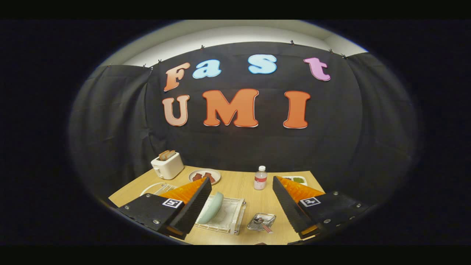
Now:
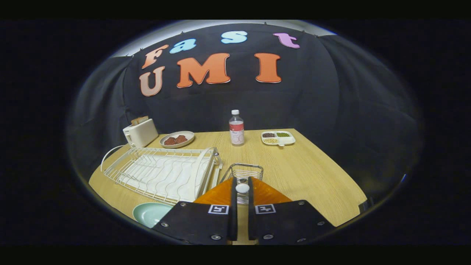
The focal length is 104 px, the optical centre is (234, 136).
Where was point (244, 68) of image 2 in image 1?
[272, 113]
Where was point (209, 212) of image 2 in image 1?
on the gripper
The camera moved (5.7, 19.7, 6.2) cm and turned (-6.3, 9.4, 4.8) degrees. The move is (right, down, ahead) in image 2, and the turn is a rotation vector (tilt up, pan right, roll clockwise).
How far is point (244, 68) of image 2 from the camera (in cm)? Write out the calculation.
Same point in image 1: (272, 113)
Lens distortion: too large to triangulate
Depth by eye ~ 54.2 cm
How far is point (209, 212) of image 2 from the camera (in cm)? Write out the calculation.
Same point in image 1: it moves with the camera, so can't triangulate
Depth by eye ~ 6.2 cm
